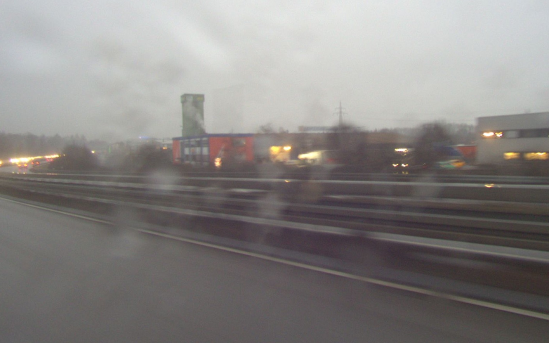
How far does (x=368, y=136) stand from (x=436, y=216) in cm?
4683

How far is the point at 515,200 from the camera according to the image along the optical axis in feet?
15.8

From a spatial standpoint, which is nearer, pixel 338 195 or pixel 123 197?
pixel 338 195

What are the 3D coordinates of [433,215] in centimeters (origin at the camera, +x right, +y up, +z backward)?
(240, -64, -573)

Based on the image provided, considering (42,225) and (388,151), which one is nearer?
(42,225)

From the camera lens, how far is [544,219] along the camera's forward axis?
16.3ft

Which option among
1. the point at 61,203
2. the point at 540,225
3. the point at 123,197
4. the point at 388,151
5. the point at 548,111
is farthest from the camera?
the point at 548,111

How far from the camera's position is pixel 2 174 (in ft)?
82.4

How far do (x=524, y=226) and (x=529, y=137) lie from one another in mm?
71218

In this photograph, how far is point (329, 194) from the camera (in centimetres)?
699

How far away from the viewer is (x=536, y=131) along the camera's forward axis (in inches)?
2457

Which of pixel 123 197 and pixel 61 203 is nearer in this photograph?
pixel 123 197

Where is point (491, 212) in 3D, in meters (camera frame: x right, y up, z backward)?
(3.13, -0.57, -5.45)

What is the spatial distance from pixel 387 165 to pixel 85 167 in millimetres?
47546

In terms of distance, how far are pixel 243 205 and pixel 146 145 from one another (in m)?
44.0

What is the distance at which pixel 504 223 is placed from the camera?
4.75 meters

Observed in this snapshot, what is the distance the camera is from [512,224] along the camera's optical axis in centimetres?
464

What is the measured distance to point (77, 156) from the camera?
63.3 meters

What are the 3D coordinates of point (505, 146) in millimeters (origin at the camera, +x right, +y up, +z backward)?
(41117, 4335, -66822)

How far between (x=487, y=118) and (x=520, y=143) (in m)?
7.44

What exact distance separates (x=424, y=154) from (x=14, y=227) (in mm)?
24044

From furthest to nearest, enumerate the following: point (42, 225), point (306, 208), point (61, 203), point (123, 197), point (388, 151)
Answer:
point (388, 151) > point (61, 203) > point (123, 197) > point (42, 225) > point (306, 208)

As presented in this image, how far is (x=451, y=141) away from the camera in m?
43.6
